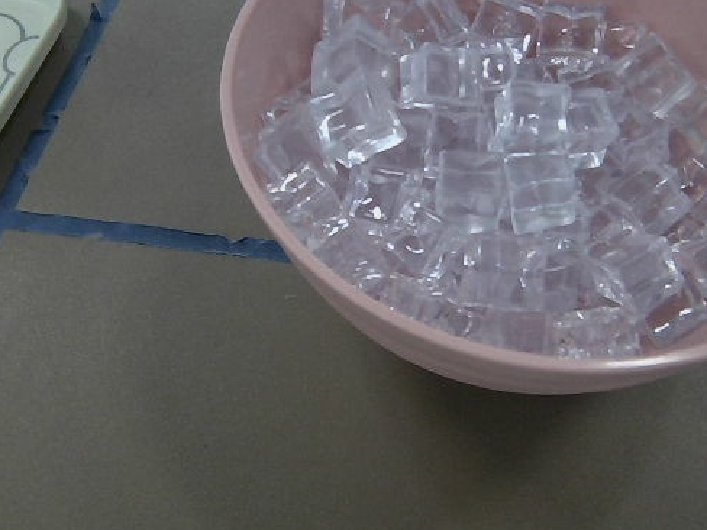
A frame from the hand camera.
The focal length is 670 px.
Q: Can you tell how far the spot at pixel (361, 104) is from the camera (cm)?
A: 22.3
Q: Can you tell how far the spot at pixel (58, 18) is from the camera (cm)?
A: 34.8
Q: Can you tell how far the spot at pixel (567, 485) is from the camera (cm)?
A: 23.7
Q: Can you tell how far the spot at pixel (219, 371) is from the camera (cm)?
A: 26.2
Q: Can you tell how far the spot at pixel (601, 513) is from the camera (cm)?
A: 23.3
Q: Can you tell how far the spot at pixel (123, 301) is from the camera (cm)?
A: 27.8
